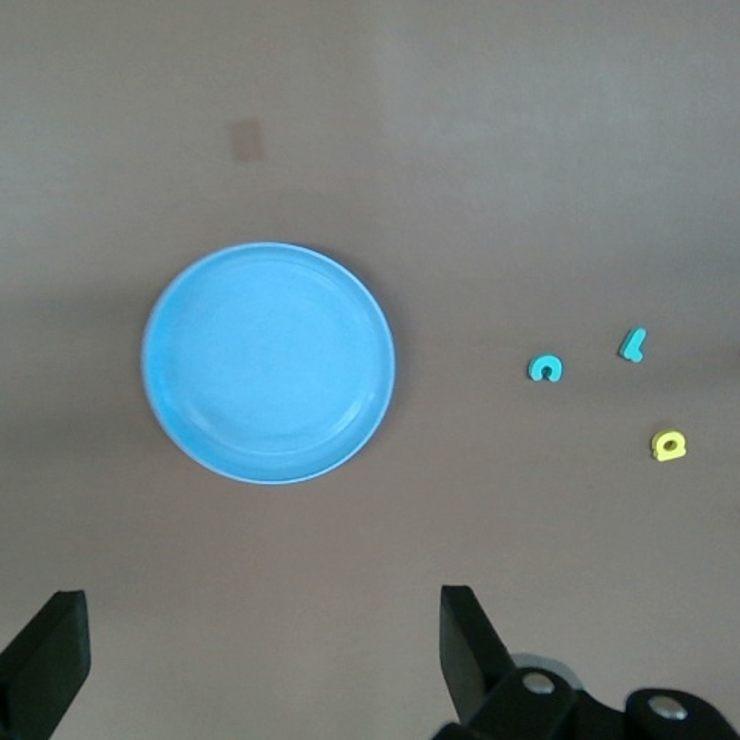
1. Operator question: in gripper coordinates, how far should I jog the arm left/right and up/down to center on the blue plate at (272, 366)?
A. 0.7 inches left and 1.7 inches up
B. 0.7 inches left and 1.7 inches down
A
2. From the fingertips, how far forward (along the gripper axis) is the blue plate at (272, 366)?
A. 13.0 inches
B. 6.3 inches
A
